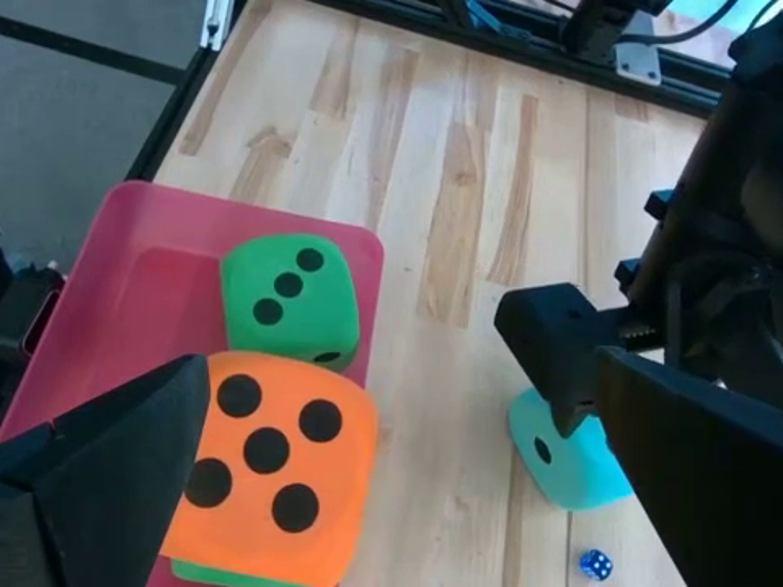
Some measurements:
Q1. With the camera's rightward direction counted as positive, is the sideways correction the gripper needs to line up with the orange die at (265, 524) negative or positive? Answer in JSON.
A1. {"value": "negative"}

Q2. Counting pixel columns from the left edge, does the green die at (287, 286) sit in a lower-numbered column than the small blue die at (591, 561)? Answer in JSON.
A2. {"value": "yes"}

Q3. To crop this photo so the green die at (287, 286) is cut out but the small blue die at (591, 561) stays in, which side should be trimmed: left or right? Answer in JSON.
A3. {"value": "left"}

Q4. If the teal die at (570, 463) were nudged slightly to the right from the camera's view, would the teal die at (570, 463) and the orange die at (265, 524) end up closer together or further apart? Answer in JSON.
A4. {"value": "further apart"}

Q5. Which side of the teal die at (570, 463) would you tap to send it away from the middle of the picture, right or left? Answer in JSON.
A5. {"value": "left"}

